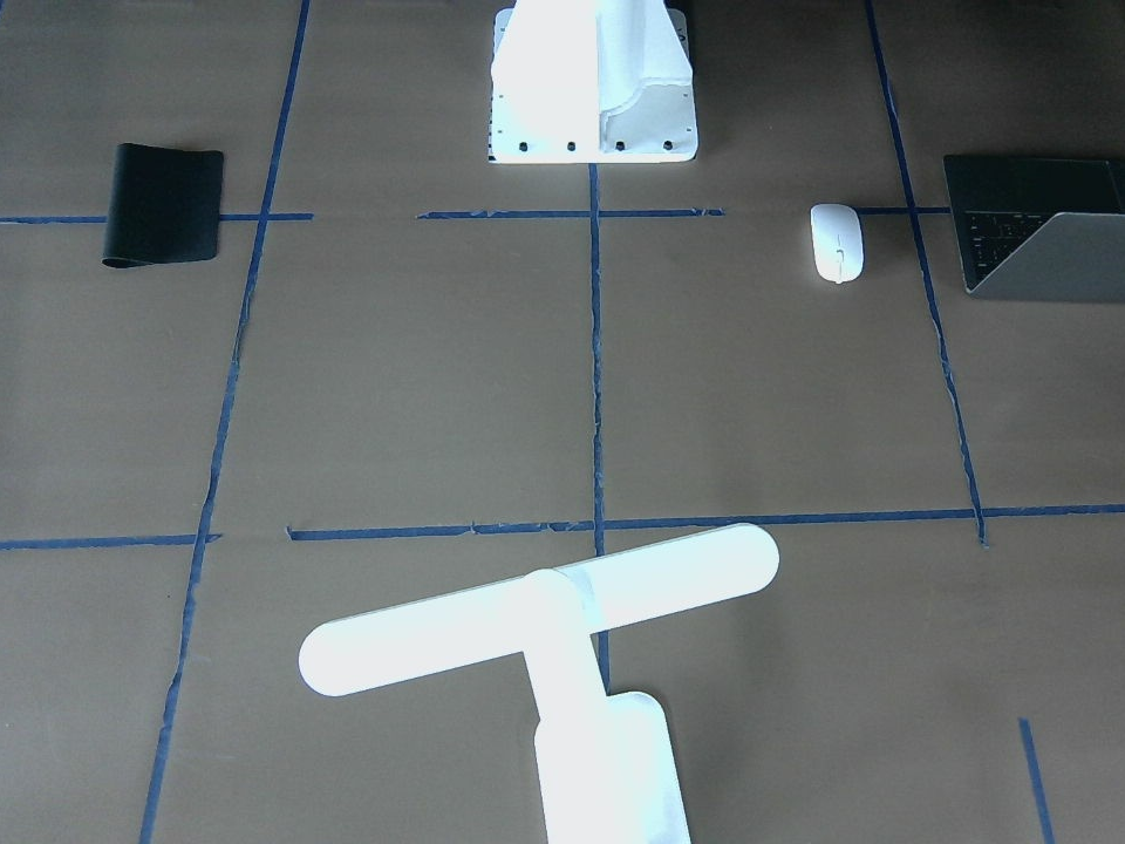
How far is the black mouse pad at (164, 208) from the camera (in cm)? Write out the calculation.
Real size ≈ 13.1 cm
Opposite edges: (107, 204), (221, 211)
Size in pixels = sqrt((221 - 107)^2 + (211 - 204)^2) = 114 px
Focal length ≈ 810 px
Distance = focal length * real size / size in pixels = 810 * 13.1 / 114 = 93.1 cm
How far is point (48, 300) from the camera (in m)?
0.92
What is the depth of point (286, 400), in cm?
87.9
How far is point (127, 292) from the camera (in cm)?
92.3
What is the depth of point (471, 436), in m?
0.87
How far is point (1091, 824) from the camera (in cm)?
74.0
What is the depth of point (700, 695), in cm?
77.6
